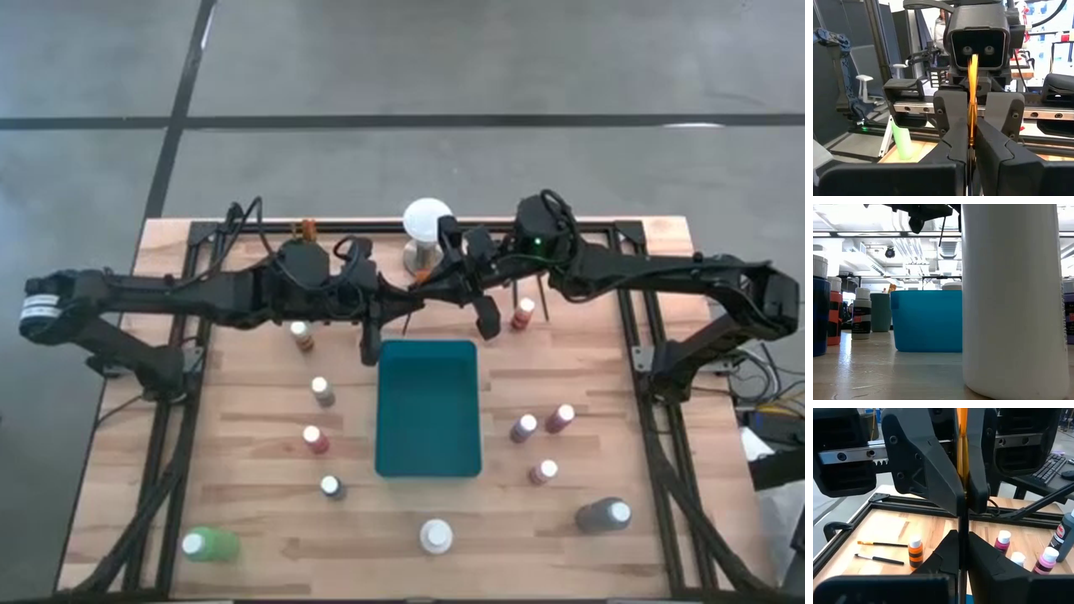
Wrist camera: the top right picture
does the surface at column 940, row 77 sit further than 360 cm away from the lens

nope

